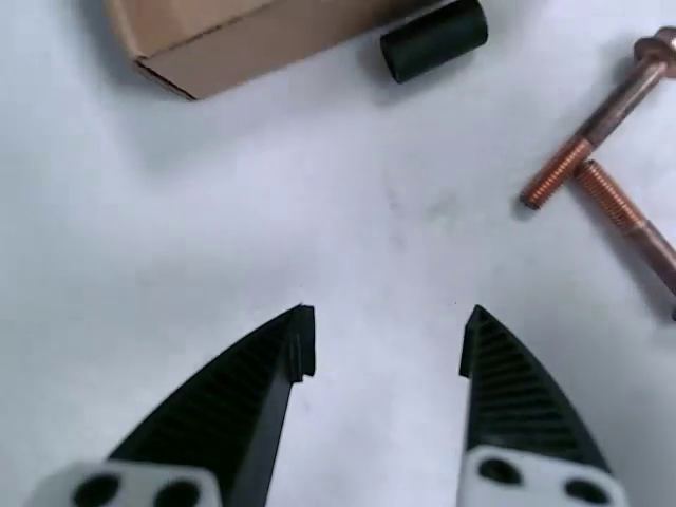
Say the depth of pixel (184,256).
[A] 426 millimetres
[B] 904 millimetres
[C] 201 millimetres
C

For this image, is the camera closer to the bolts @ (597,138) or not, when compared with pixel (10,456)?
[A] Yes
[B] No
A

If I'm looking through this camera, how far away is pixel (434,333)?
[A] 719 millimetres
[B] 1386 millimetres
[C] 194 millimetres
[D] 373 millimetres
C

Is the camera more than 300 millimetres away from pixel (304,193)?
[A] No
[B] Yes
A

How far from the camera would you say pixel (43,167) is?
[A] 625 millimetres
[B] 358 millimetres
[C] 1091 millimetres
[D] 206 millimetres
D

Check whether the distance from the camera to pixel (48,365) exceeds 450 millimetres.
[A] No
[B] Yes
A

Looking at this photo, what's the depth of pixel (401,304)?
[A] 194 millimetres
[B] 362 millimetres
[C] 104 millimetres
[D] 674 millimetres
A

